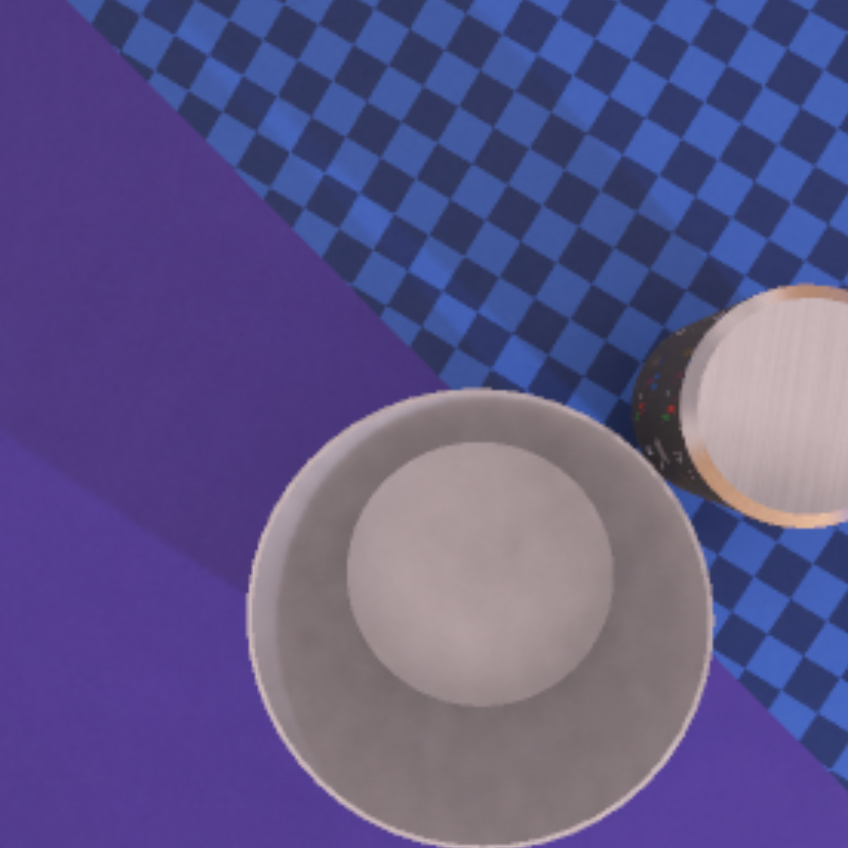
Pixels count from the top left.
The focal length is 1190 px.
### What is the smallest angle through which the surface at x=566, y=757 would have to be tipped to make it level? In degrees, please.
81

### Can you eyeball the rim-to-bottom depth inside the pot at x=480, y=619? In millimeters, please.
102

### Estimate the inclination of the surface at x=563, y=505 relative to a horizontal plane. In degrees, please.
0

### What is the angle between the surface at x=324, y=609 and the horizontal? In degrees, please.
73

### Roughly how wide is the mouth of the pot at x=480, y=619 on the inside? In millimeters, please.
133

